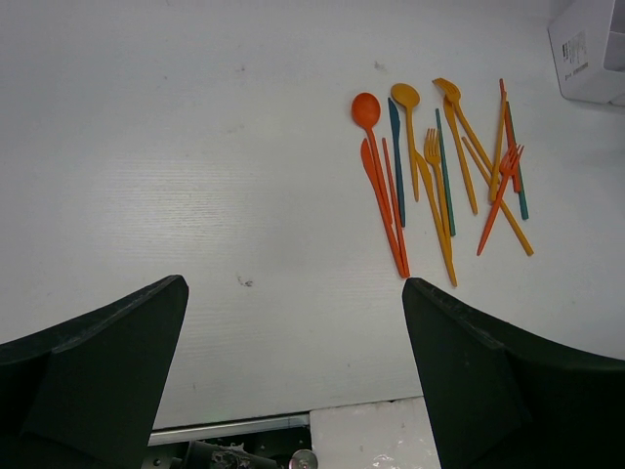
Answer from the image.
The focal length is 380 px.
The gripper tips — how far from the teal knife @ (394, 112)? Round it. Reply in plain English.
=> The teal knife @ (394, 112) is located 43 centimetres from the end effector's fingertips.
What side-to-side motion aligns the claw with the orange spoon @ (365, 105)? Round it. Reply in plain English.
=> The horizontal offset in the image from the tool tip to the orange spoon @ (365, 105) is 8 centimetres to the right.
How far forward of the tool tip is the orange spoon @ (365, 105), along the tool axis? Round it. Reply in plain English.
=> The gripper's remaining advance to be level with the orange spoon @ (365, 105) is 37 centimetres.
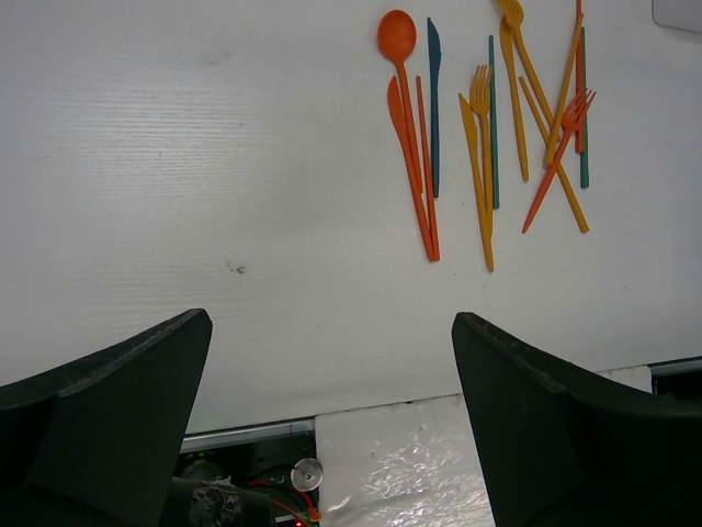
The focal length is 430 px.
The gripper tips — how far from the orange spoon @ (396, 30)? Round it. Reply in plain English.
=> The orange spoon @ (396, 30) is located 36 centimetres from the end effector's fingertips.
